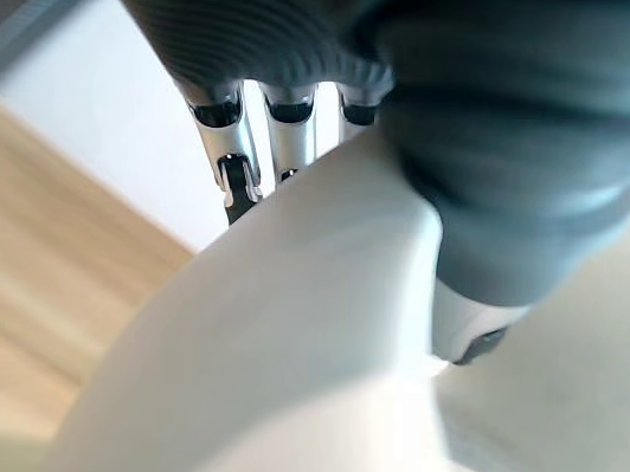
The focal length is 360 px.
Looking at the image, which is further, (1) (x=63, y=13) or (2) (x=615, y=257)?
(1) (x=63, y=13)

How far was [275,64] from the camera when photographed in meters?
0.073

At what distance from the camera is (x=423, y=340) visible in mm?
62

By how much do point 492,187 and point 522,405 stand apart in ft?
0.153

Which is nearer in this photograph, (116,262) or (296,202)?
(296,202)

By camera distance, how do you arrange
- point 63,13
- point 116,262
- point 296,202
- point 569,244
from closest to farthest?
point 569,244
point 296,202
point 116,262
point 63,13

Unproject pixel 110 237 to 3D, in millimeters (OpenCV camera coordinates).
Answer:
(-66, 0, 117)

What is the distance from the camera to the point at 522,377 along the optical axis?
0.068 m

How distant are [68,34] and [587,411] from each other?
0.743 feet

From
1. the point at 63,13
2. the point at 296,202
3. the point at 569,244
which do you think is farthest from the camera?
the point at 63,13

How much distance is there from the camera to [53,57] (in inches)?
6.41

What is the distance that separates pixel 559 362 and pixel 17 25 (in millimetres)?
230

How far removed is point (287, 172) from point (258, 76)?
4.3cm

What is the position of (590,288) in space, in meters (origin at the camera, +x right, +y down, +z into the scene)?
(0.050, 0.010, 0.064)

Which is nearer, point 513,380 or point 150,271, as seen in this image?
point 513,380

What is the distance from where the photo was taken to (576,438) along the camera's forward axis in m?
0.063

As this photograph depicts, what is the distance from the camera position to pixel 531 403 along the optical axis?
0.212 ft

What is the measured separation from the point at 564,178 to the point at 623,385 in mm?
45

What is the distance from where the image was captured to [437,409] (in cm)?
7.0

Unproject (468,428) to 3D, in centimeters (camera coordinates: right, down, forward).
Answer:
(3.1, 4.0, 7.0)

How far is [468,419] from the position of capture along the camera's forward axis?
0.229ft

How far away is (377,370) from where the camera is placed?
0.151 feet

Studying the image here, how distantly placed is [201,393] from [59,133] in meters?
0.158
